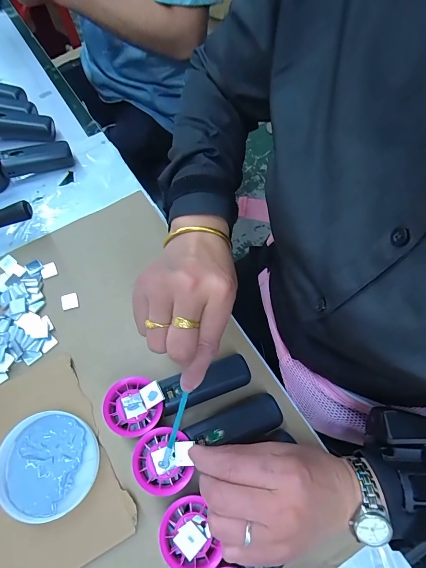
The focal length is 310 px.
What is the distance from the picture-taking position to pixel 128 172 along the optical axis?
1.682 feet

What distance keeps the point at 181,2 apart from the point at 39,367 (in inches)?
25.79

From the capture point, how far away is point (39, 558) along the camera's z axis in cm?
26.3

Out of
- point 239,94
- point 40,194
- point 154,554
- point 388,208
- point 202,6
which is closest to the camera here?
point 388,208

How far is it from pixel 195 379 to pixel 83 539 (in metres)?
0.206

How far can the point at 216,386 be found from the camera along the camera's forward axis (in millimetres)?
324

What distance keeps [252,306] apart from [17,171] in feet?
1.350

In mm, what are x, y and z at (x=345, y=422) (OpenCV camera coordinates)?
(153, 163, 358)

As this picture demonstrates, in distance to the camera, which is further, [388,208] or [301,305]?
[301,305]

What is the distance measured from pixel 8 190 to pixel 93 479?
433 millimetres

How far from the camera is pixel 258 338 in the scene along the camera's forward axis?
1.591 ft

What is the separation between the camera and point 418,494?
244 millimetres

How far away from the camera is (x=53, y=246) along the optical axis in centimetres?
43.5

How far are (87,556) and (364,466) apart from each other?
270 millimetres

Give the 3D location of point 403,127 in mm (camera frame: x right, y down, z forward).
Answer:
(104, -84, 190)

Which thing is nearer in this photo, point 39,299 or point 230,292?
point 230,292

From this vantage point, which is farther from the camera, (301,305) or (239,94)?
(239,94)

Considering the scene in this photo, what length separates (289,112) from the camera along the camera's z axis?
0.795 ft

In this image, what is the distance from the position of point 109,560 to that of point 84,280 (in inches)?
12.23

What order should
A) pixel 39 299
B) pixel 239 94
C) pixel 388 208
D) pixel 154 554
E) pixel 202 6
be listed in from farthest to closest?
pixel 202 6
pixel 39 299
pixel 239 94
pixel 154 554
pixel 388 208

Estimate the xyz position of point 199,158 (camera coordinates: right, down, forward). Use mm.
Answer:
(-14, -118, 316)

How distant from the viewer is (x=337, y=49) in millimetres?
215

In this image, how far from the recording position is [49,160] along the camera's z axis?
0.492m
